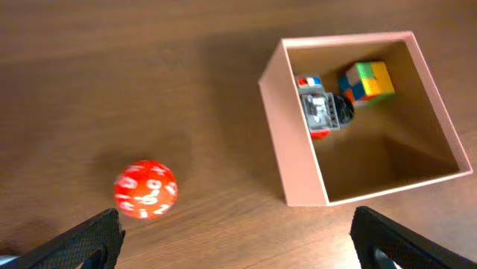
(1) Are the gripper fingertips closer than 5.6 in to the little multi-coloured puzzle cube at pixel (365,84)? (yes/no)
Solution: no
